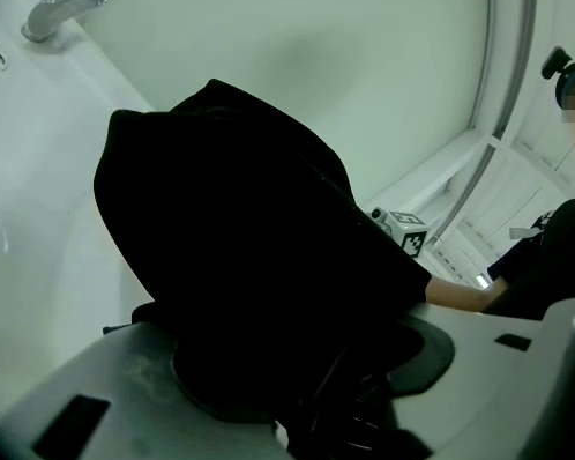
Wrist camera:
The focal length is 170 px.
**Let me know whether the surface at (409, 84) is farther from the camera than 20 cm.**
yep

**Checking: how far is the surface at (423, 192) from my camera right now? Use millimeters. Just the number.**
984

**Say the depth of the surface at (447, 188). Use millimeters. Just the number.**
1711

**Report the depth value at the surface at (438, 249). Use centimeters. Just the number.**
301.7

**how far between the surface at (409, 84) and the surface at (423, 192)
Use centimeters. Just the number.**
76.5

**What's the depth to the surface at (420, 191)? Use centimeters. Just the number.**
97.3

